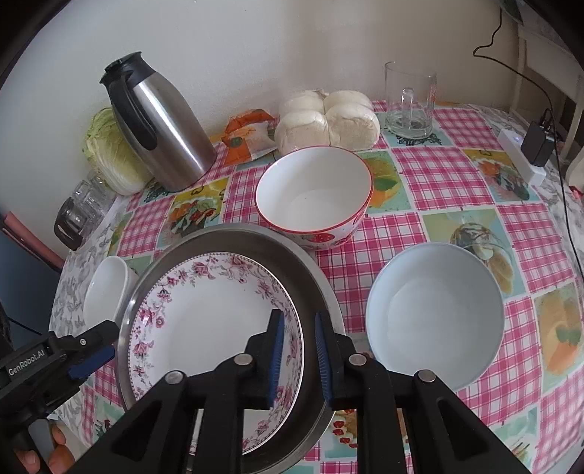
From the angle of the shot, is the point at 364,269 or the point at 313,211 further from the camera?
the point at 313,211

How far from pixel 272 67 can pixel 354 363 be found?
0.51m

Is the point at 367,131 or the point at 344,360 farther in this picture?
the point at 367,131

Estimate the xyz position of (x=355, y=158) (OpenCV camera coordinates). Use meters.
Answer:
(0.063, -0.080, 0.216)

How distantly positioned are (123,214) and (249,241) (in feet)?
1.35

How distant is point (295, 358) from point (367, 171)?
6.78 inches

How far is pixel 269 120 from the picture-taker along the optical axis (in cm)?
38.2

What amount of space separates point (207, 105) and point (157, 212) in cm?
26.9

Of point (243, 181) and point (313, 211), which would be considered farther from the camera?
point (243, 181)

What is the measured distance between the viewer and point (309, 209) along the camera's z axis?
26.8 centimetres

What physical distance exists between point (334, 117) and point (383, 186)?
4.30 inches

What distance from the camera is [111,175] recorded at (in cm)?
34.5

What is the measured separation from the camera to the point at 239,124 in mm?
379

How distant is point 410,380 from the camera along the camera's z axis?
62 millimetres

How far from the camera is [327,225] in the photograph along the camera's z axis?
0.25 metres

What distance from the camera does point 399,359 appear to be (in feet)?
0.46

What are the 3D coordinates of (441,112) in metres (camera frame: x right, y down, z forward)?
(0.290, -0.256, 0.330)

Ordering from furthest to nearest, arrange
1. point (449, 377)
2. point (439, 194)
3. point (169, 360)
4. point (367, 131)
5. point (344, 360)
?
1. point (367, 131)
2. point (439, 194)
3. point (169, 360)
4. point (449, 377)
5. point (344, 360)

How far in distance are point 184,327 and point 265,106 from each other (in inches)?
18.34

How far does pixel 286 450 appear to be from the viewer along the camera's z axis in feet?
0.31

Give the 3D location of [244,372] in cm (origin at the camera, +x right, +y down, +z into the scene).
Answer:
(-1.6, 4.6, 6.6)

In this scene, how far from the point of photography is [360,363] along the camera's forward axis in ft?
0.23

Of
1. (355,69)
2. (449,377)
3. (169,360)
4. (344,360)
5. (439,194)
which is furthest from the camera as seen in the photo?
(355,69)
